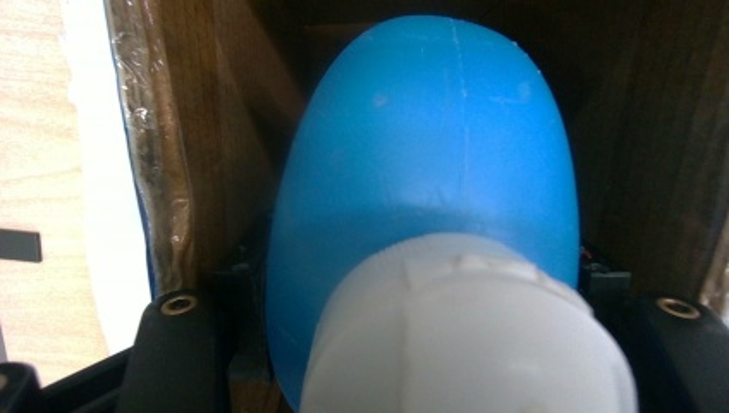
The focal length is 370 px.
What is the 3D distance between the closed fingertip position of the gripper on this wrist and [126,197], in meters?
0.182

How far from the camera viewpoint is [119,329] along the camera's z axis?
0.237 meters

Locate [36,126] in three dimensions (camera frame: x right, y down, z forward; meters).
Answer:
(-0.192, -0.047, 0.218)

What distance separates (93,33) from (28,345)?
0.213 meters

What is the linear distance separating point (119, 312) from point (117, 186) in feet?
0.270

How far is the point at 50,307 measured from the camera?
0.246 meters

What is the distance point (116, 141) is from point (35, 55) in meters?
0.067

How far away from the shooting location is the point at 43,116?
21.7cm

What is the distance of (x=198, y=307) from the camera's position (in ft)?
0.221

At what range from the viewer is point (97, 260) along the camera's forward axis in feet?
0.747

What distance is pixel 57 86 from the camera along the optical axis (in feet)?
0.698

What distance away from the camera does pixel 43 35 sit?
0.677 ft

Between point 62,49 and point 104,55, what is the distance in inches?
1.16

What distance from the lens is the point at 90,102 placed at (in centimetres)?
20.3

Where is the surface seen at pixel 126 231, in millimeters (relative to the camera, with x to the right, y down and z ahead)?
(-142, 15, 222)

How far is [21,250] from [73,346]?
0.239ft

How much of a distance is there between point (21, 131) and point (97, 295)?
107 mm

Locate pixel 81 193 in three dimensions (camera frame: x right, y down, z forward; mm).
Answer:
(-173, -8, 227)

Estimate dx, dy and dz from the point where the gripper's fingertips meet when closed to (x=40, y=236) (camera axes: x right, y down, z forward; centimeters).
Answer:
(-21.5, 1.2, 12.2)

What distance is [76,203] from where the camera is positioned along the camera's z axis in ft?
0.750
